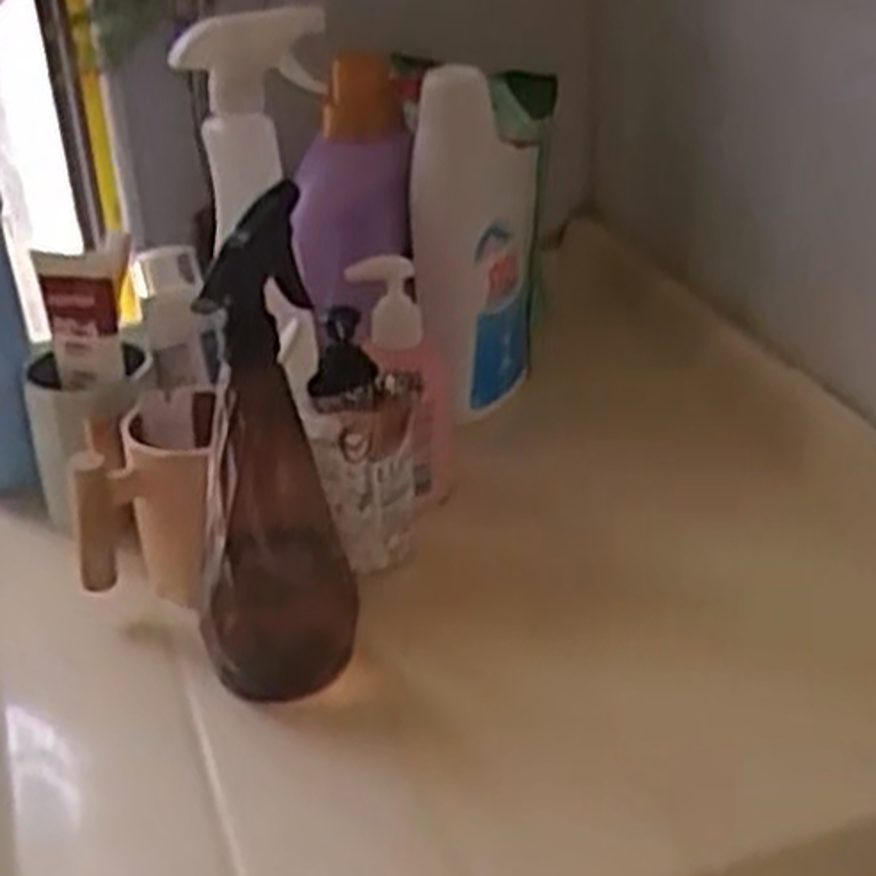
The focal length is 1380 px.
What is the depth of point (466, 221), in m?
0.90
